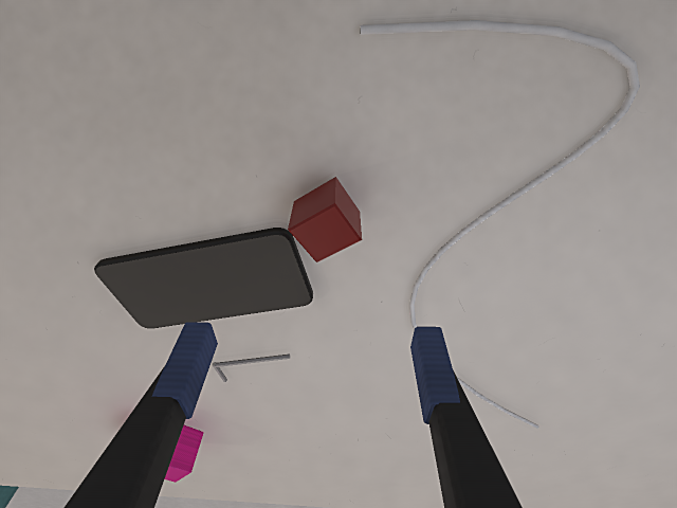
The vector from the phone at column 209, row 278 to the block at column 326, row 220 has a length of 122 millimeters.
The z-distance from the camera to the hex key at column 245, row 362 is 346 millimeters.
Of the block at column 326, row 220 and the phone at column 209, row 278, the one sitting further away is the phone.
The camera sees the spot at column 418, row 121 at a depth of 205 millimeters.
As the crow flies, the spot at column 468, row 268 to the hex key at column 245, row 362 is 229 millimeters.
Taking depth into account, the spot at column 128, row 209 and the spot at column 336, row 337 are 200 millimeters apart.
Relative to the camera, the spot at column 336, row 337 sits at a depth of 326 millimeters.
